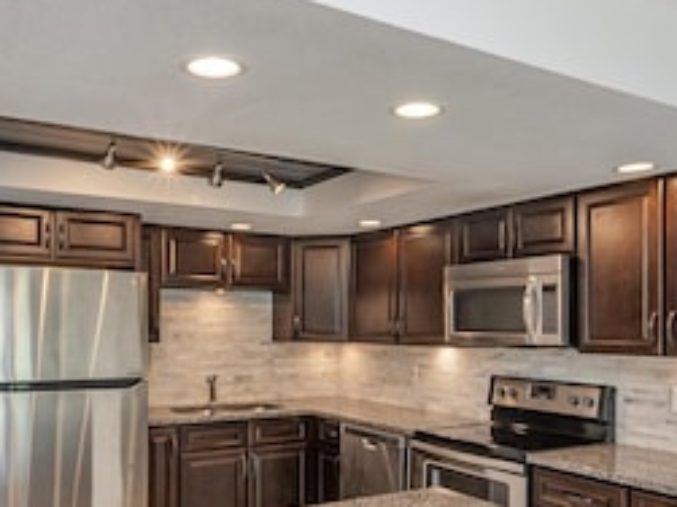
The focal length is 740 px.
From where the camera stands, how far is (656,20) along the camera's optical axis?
2191 mm

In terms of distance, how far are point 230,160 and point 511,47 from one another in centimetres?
217

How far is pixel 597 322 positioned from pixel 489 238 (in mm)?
821

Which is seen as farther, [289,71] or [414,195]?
[414,195]

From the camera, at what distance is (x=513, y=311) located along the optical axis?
12.2ft

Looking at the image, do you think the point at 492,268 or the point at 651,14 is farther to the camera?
the point at 492,268

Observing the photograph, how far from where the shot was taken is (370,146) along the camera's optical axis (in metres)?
2.76

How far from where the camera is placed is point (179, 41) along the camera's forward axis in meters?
1.74

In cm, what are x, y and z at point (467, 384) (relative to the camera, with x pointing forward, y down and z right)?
(451, 82, 79)

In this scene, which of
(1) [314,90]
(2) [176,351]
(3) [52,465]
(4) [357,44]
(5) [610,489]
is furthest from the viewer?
(2) [176,351]

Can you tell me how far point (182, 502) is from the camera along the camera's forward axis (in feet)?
13.7

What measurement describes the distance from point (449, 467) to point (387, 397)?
1420mm

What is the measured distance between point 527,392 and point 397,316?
0.94 m

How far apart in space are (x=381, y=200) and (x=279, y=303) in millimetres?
1601

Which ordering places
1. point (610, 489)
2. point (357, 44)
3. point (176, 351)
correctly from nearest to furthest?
1. point (357, 44)
2. point (610, 489)
3. point (176, 351)

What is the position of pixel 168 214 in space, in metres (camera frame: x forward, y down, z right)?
(4.22, -0.21, -0.98)

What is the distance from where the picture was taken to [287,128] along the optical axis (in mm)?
2498

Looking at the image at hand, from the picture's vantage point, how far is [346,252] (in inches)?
197

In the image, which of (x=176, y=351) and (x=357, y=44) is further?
(x=176, y=351)

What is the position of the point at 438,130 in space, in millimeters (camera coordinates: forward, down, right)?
(2531, -397, 325)

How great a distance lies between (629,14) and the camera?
2120mm

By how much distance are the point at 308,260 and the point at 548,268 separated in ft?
6.44

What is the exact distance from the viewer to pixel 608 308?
3345mm
